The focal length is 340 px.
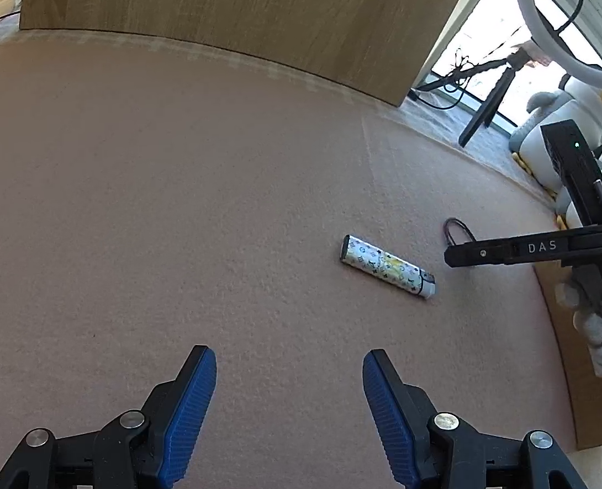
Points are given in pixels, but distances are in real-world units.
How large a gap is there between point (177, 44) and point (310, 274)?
1.052 feet

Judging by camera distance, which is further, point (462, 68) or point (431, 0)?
point (462, 68)

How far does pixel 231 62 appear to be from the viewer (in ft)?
1.145

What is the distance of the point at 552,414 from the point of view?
0.246 meters

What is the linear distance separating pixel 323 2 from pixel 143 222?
0.328 metres

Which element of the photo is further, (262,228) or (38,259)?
(262,228)

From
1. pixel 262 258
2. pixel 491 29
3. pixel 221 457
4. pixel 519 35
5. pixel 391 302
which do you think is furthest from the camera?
pixel 491 29

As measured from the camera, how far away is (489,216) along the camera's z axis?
374mm

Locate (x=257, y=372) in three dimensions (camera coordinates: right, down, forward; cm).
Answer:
(-2.4, 7.1, 17.9)

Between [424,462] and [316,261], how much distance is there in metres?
0.179

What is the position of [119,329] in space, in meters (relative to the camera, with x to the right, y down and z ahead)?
(-0.099, 0.045, 0.162)

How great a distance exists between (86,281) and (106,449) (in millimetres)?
139

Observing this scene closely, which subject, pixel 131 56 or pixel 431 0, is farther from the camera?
pixel 431 0

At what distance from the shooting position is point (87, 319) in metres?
0.157

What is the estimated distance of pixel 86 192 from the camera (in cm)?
19.7

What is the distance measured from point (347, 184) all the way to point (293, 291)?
0.403ft

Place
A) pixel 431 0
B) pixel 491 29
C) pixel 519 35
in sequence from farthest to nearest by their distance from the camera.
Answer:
pixel 491 29, pixel 519 35, pixel 431 0

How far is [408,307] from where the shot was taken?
0.806 feet

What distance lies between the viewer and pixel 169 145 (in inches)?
9.67

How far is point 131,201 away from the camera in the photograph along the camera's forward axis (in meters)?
0.207

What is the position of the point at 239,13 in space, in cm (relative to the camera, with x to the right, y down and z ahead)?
(-6.9, -27.6, 33.2)

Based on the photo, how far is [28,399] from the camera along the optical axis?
12.0 centimetres

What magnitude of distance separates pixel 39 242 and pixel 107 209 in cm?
5.2
